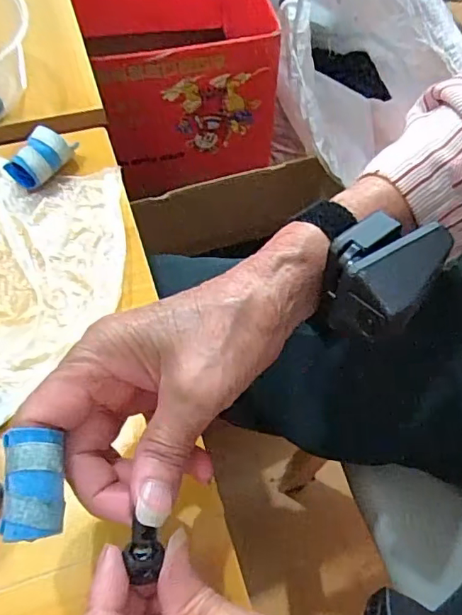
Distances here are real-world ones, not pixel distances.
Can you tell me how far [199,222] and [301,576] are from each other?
0.51 metres

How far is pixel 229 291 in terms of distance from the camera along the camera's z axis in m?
0.22

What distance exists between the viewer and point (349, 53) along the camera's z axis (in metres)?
1.13

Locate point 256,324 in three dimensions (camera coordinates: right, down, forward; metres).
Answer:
(0.011, 0.007, 0.217)

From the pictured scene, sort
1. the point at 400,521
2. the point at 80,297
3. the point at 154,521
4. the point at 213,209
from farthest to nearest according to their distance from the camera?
the point at 213,209 > the point at 400,521 > the point at 80,297 > the point at 154,521

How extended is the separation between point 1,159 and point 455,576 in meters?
0.42

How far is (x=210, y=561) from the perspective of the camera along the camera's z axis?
25.3 cm

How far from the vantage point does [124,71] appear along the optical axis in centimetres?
71.5

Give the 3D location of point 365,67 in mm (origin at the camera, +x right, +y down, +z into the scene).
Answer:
(280, -497, 1114)

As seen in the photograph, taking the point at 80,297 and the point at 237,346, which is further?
the point at 80,297

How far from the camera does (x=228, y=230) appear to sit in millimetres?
794

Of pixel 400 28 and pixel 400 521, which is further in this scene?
pixel 400 28

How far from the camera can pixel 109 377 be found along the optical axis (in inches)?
8.17

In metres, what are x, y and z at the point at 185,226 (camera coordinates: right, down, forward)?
(-0.065, -0.115, 0.765)

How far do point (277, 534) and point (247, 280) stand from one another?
1.932 feet

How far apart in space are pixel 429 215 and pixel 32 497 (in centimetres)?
22.3

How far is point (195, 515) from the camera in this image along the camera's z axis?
26.3cm

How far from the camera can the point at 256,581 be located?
2.204 feet

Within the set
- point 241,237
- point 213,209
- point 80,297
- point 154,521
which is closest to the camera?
point 154,521

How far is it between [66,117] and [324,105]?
2.184 ft

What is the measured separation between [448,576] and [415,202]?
25.7 cm

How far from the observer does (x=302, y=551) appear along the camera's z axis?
2.326 feet

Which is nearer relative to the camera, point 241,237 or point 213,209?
point 213,209
